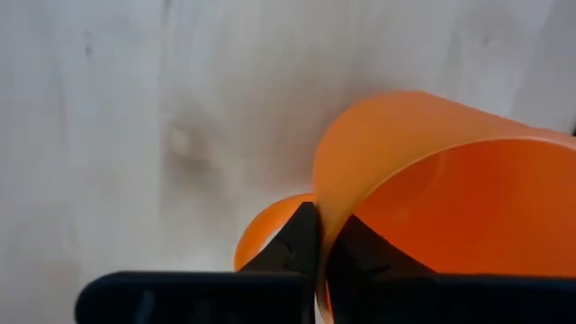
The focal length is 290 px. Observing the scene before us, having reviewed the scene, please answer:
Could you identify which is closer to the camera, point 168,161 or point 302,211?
point 302,211

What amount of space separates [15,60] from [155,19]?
72 mm

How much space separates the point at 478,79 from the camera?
0.166 m

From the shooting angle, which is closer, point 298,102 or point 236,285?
point 236,285

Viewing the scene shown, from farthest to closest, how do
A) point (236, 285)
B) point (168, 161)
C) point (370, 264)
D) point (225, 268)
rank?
point (225, 268)
point (168, 161)
point (370, 264)
point (236, 285)

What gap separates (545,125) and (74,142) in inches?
10.84

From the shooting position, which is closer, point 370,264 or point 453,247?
point 370,264

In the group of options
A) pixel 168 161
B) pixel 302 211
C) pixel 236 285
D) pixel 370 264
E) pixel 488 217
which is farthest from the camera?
pixel 168 161

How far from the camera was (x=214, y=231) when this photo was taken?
18.1cm

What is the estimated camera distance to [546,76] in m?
0.168

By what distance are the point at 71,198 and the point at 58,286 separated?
6.5 centimetres

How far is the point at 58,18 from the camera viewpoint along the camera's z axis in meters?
0.138

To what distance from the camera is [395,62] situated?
0.156m

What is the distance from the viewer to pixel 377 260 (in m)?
0.062

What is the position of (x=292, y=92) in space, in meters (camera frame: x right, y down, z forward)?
(0.001, -0.039, 0.157)

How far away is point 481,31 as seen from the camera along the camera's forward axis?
158mm

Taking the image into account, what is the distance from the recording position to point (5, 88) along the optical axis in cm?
14.6

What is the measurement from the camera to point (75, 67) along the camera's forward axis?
0.477 feet

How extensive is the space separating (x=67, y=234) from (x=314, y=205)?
163mm

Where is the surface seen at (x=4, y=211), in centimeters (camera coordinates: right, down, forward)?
(-16.5, 2.7, 16.6)

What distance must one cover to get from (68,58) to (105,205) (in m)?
0.081

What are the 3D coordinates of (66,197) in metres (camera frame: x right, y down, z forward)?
(-0.130, 0.019, 0.167)

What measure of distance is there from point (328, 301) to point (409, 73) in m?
0.128
